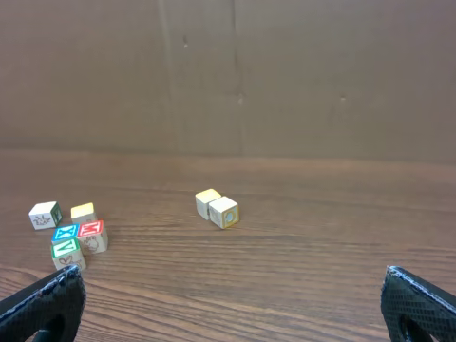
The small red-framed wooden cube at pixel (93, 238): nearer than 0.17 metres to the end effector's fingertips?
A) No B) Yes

A

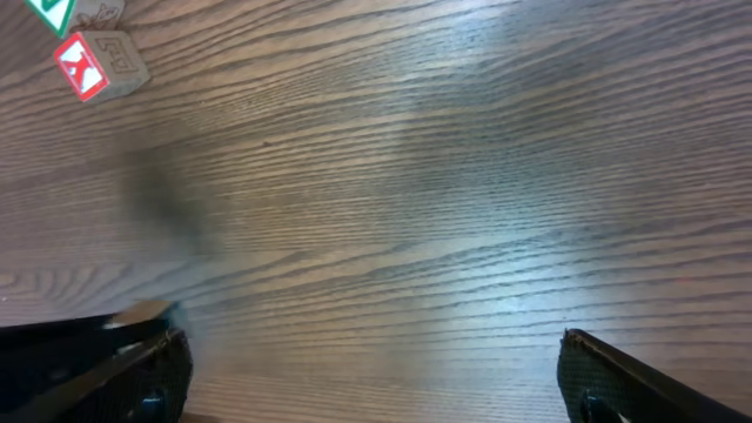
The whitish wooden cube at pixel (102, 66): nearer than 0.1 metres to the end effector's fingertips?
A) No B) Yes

A

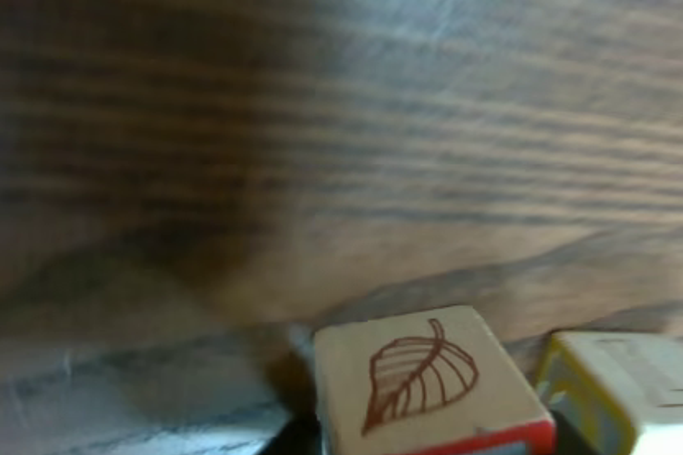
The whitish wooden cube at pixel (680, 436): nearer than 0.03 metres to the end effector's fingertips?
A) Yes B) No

B

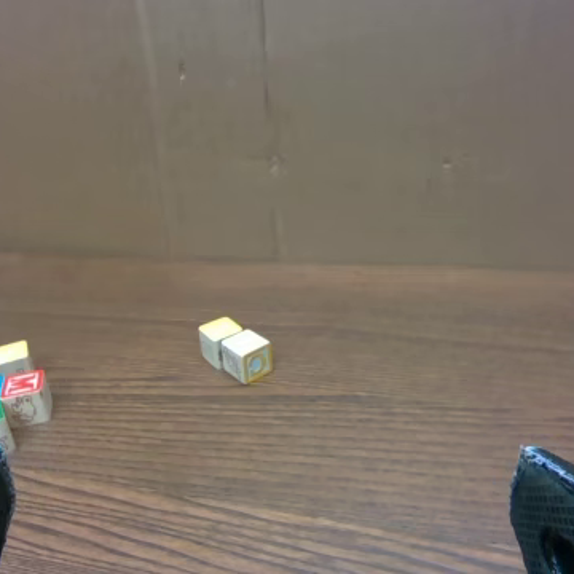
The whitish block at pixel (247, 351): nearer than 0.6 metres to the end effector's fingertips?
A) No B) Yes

B

